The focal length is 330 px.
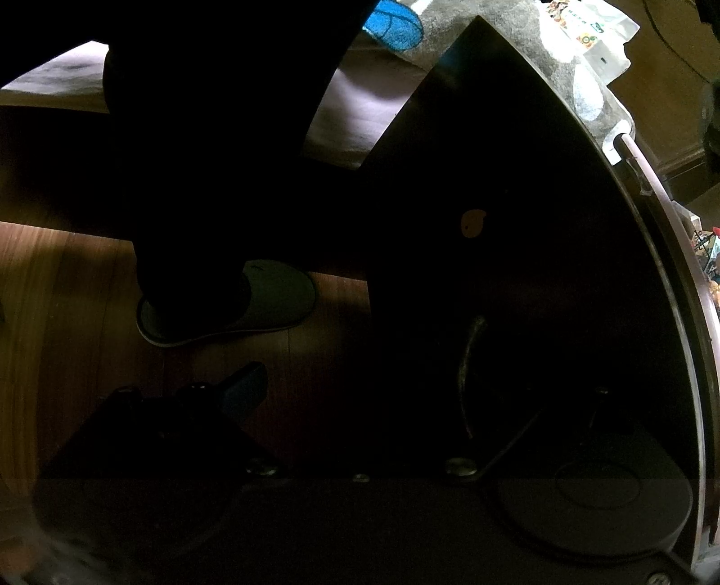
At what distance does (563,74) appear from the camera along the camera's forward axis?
275mm

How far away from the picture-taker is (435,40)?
9.94 inches

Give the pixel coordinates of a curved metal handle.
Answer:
(463, 373)

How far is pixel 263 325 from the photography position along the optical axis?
0.46 m

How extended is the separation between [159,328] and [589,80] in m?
0.65

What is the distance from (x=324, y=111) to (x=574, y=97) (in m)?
0.30

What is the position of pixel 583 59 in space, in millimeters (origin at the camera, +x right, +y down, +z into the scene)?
(293, -300, 281)

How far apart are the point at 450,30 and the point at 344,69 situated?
0.370 ft

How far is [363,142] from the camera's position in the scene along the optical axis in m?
0.33

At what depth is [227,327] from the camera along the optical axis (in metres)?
0.42

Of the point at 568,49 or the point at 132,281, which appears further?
the point at 132,281

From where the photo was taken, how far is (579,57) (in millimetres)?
275

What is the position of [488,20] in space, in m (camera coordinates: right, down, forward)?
(0.127, -0.260, 0.225)

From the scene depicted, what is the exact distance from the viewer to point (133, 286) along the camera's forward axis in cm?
42.6

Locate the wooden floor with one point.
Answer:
(54, 316)

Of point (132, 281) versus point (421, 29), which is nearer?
point (421, 29)

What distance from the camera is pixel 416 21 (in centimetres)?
23.3

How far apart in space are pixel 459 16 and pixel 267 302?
1.405 feet
